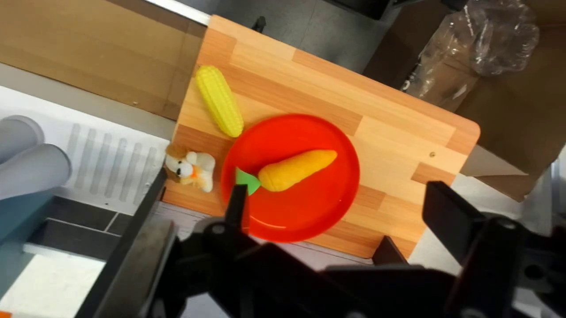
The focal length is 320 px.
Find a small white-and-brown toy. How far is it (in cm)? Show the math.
Pixel: (189, 164)
Endpoints: (164, 161), (212, 174)
Apparent span = sqrt((212 - 164)^2 + (174 - 161)^2) = 50 px
Actual span: about 5.9 cm
Distance from the camera = focal length * actual span / apparent span = 320 * 5.9 / 50 = 37.8 cm
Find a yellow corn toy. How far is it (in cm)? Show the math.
Pixel: (217, 94)
Endpoints: (202, 65), (237, 136)
Apparent span = sqrt((237 - 202)^2 + (136 - 65)^2) = 79 px
Actual span: about 9.2 cm
Distance from the camera = focal length * actual span / apparent span = 320 * 9.2 / 79 = 37.3 cm
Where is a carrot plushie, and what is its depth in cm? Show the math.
Pixel: (284, 173)
Endpoints: (284, 159), (290, 187)
Apparent span = sqrt((290 - 284)^2 + (187 - 159)^2) = 29 px
Actual span: about 3.6 cm
Distance from the camera = focal length * actual span / apparent span = 320 * 3.6 / 29 = 39.7 cm
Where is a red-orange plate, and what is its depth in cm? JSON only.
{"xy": [293, 213], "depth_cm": 45.7}
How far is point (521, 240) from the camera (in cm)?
10.7
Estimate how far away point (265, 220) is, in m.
0.454
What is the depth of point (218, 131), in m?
0.418
